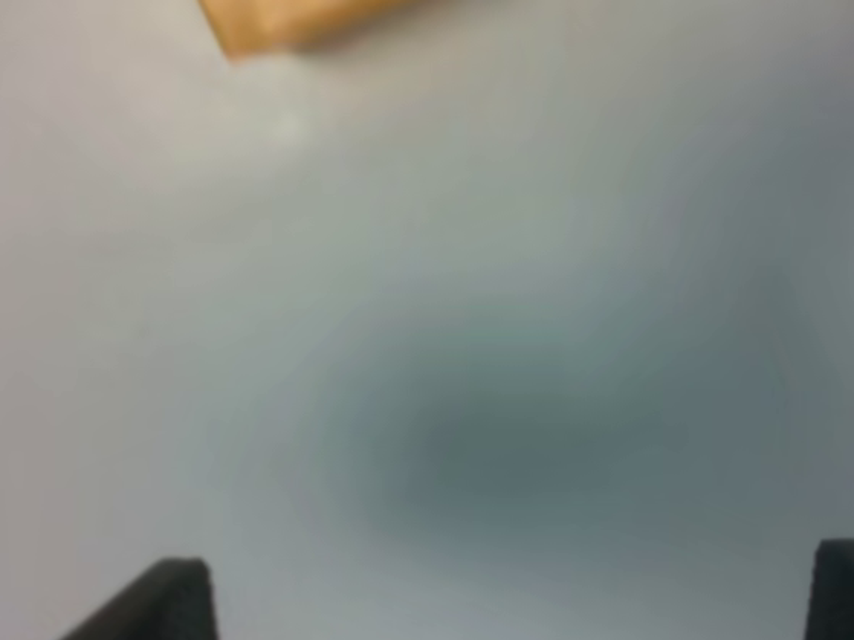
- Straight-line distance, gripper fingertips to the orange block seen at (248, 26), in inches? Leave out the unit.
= 4.2
